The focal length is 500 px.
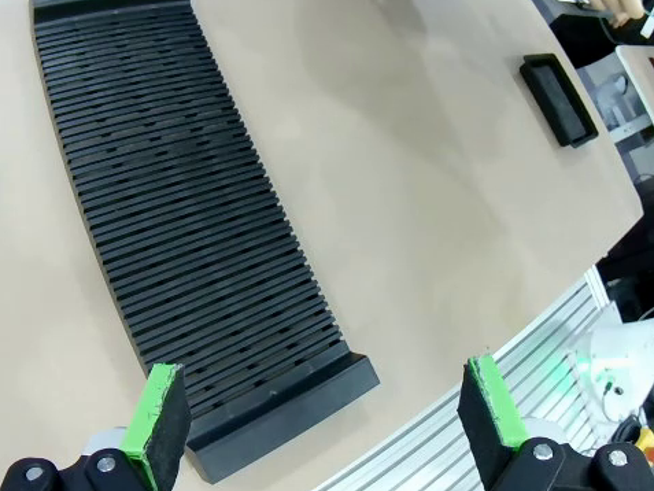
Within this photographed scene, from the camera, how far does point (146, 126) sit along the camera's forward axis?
1.372 feet

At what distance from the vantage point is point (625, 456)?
8.7cm

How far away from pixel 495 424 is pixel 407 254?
0.455 meters

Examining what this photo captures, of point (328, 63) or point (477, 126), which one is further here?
point (477, 126)

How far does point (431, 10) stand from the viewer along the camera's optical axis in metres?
0.739

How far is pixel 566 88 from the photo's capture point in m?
0.876

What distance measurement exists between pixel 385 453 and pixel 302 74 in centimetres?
50.1

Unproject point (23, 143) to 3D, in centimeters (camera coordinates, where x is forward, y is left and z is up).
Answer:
(37.3, 26.6, 8.8)

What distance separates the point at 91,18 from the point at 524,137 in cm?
65.3

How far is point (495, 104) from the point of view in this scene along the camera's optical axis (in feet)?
2.433

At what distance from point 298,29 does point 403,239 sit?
0.289 m

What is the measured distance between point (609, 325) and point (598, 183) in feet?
0.976

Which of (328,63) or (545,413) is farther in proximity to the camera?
(545,413)

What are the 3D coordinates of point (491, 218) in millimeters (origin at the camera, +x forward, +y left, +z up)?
(651, -224, 36)

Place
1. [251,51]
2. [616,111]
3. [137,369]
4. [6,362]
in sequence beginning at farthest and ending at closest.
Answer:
[616,111], [251,51], [137,369], [6,362]

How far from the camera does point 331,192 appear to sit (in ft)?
1.728

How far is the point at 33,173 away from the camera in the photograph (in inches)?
14.65

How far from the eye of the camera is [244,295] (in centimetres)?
41.9

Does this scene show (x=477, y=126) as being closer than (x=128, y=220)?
No

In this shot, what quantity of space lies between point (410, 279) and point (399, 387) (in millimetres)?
121

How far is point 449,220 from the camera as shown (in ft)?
1.988

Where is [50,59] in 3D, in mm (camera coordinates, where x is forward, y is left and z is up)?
(388, 256, 170)

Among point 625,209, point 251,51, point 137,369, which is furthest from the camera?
point 625,209
